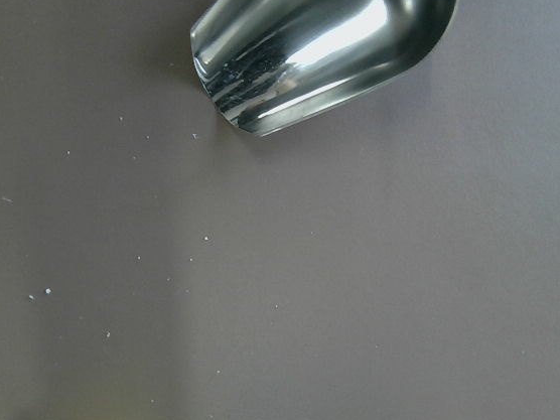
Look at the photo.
how far is it the shiny metal scoop seen at (318, 37) to the spot at (160, 294)
Answer in a sentence.

The shiny metal scoop seen at (318, 37) and the spot at (160, 294) sit about 18.0cm from each other.

How much is the distance from the spot at (281, 323) to the spot at (361, 174)? Answer in a sentence.

The Euclidean distance from the spot at (281, 323) to the spot at (361, 174) measures 10.7cm.

what's the gap in depth from the shiny metal scoop seen at (318, 37) to the spot at (127, 326)
Answer in a sentence.

Along the viewing axis, the spot at (127, 326) lies beyond the shiny metal scoop seen at (318, 37) by 4.7cm.

Distance of the spot at (136, 55) relative to the spot at (76, 20)? Answer in a sentence.

Measured in 3D, the distance from the spot at (76, 20) to the spot at (136, 55) is 3.9cm.

Camera distance of the spot at (136, 55)? Answer in a sentence.

From the look of it, the spot at (136, 55) is 27.1cm from the camera.

Give the 3D distance separating the spot at (517, 118) and the spot at (127, 326). Answer in a sentence.

Going straight from the spot at (517, 118) to the spot at (127, 326) covers 27.4cm.

distance from camera to the spot at (76, 20)? Answer in a sentence.

The camera depth at the spot at (76, 20) is 26.7cm.

Tell me the distance from the viewpoint to the spot at (281, 323). Answer in a sentence.

Seen from the camera, the spot at (281, 323) lies at a depth of 29.8cm.

